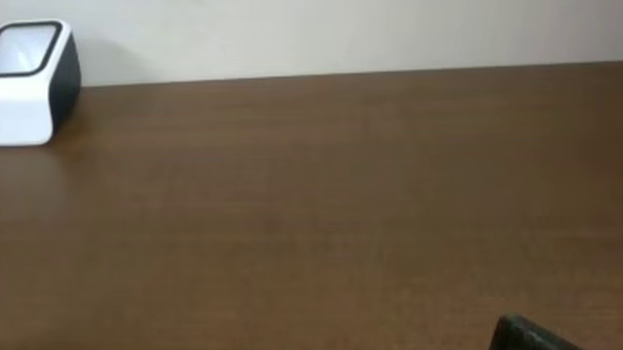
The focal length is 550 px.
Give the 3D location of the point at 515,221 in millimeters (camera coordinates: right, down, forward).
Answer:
(137, 31, 409)

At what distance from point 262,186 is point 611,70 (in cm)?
41.8

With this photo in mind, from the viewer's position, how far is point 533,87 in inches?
23.54

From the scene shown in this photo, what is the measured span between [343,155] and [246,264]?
0.16 meters

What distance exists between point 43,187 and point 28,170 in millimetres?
36

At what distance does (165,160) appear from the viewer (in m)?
0.48

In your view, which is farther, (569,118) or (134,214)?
(569,118)

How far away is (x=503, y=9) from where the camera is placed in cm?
61.2

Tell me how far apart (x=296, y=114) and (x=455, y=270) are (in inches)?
9.58

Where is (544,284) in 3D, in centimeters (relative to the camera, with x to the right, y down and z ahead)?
(13.6, 6.4, 35.9)

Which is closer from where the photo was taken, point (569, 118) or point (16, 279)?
point (16, 279)

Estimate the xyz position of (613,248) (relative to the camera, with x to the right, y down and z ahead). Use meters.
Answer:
(0.188, 0.046, 0.388)

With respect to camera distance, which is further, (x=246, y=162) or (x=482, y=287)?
(x=246, y=162)

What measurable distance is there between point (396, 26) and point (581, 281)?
342 millimetres

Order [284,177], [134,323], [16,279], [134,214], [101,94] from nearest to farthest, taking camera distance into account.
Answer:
[134,323] → [16,279] → [134,214] → [284,177] → [101,94]

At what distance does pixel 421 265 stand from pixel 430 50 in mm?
332

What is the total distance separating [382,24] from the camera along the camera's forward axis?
0.61 metres

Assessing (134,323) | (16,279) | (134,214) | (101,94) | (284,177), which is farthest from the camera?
(101,94)

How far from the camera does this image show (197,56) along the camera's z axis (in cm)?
61.2

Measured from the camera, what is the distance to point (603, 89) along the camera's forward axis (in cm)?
59.2

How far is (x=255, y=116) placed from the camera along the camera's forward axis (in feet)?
1.80

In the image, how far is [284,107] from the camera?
22.16 inches

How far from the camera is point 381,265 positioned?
0.37 m
